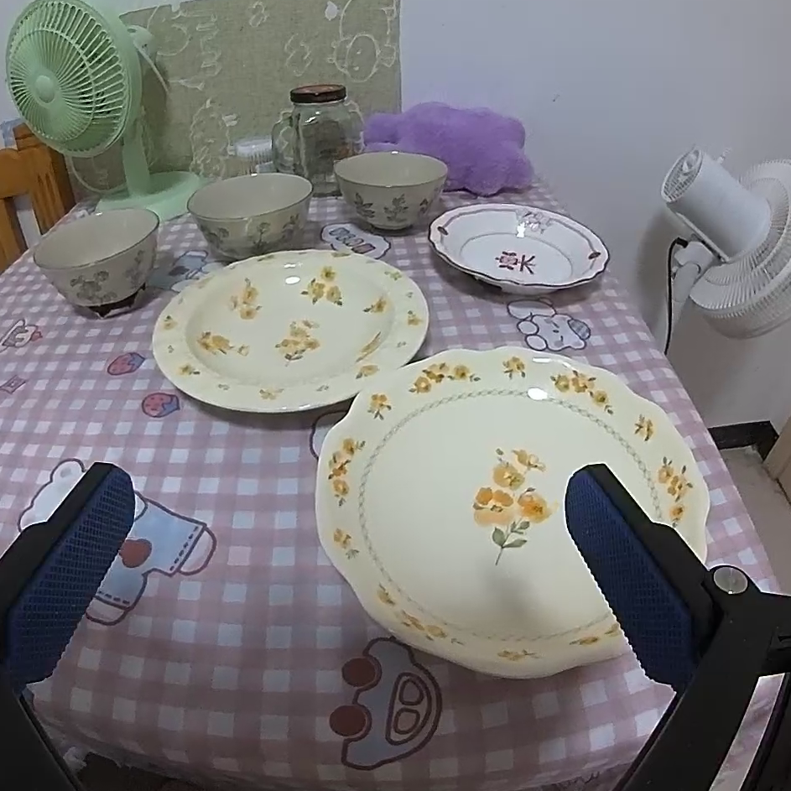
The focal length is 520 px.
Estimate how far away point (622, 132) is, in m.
0.696
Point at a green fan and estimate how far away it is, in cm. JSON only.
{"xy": [76, 99], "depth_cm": 49.0}
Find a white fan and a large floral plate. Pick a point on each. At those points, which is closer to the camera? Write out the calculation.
White fan: at (749, 241), depth ≈ 55.7 cm
Large floral plate: at (290, 324), depth ≈ 42.2 cm
Depths: 42.2 < 55.7
Answer: large floral plate
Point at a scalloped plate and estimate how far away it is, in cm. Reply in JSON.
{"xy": [487, 466], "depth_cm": 29.2}
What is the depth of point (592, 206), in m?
0.771
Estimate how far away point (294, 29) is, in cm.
64.5
